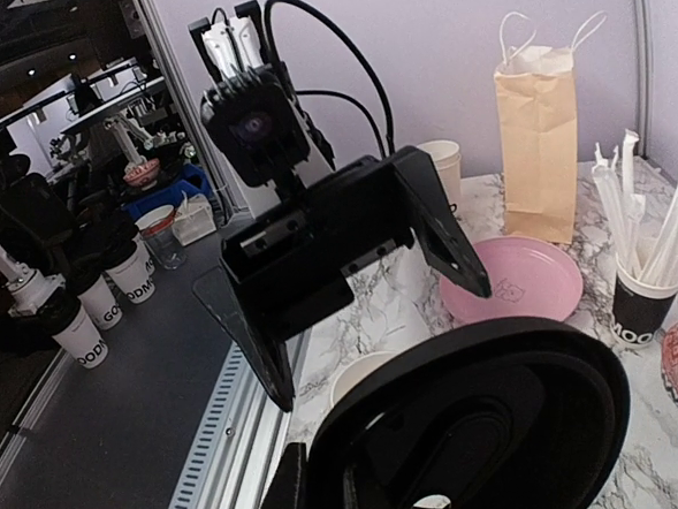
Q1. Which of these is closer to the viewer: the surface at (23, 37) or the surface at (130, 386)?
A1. Looks like the surface at (130, 386).

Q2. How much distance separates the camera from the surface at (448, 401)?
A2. Looks like 90 mm.

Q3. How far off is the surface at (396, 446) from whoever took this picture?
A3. That's 91 mm.

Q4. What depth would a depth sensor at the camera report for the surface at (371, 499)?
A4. Around 66 mm.

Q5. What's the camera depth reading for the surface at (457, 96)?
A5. The camera is 752 mm from the surface at (457, 96).

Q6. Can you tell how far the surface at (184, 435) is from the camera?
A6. Maybe 454 mm.

